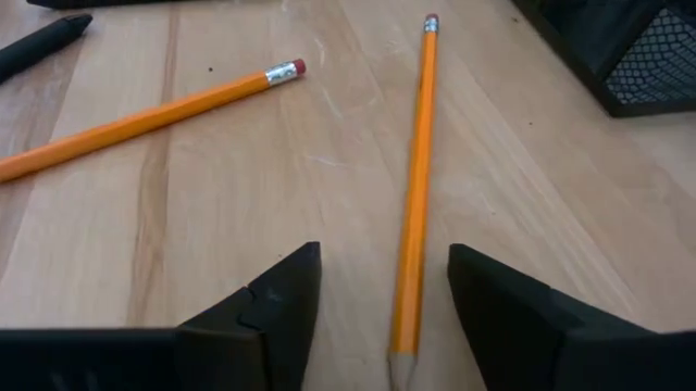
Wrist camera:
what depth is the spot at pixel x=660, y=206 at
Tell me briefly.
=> Maybe 12.8 centimeters.
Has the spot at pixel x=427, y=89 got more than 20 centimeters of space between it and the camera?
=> no
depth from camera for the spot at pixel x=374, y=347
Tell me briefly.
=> Depth: 9.9 centimeters.
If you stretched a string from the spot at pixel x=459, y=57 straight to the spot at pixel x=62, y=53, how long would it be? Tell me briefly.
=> My estimate is 20.0 centimeters.
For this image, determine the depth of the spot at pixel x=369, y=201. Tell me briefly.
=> About 12.7 centimeters from the camera.
